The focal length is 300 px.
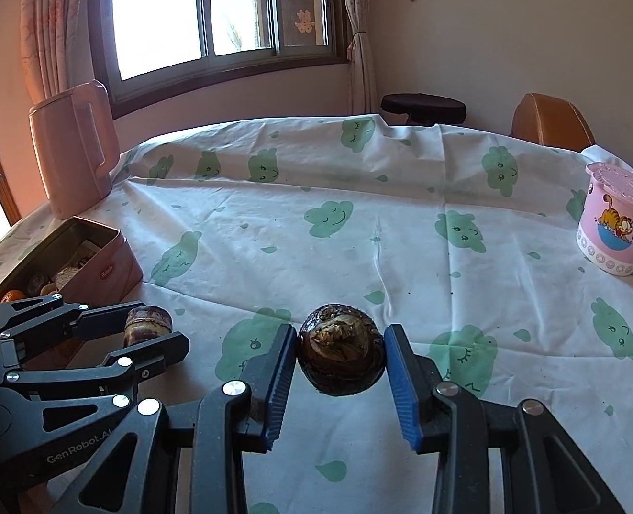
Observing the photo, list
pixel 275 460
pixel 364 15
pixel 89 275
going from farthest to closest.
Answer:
pixel 364 15 → pixel 89 275 → pixel 275 460

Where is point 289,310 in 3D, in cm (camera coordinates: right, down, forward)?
(-1.8, 3.5, 19.1)

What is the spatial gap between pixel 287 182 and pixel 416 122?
5.722 feet

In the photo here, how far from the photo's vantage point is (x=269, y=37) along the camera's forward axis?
1.43 m

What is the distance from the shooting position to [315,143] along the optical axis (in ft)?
1.11

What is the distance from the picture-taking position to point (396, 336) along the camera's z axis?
0.340 feet

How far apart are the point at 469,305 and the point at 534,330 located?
0.05 metres

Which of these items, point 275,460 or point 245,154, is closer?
point 275,460

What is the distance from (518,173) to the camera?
25.8 centimetres

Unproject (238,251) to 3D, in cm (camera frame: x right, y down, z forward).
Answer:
(-6.6, -0.4, 24.5)

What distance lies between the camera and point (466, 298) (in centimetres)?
17.9

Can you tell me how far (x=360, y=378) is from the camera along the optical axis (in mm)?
105

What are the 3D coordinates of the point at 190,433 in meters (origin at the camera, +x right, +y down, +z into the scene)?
(-0.035, 0.047, 0.063)

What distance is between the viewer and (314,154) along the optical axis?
0.33 meters

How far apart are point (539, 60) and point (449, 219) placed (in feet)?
7.26

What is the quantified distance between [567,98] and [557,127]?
1.20 meters

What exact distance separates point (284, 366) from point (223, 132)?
1.261ft

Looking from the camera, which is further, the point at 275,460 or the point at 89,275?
the point at 89,275

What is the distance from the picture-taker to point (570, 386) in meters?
0.11

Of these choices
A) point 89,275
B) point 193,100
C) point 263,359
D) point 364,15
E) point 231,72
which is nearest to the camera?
point 263,359

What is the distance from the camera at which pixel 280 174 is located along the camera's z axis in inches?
13.55

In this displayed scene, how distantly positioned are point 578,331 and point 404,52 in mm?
2440

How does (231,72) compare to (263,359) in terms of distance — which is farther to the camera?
(231,72)
